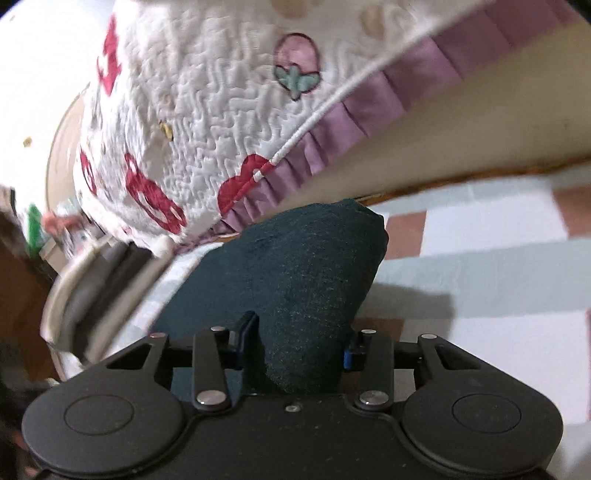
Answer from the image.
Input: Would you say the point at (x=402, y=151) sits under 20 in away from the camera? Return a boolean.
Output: true
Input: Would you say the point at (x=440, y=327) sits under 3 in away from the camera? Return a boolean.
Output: false
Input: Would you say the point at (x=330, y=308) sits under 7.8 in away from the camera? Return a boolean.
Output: true
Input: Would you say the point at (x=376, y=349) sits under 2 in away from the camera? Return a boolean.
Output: false
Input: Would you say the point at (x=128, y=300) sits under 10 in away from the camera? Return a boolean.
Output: false
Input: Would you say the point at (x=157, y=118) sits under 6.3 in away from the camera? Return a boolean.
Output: false
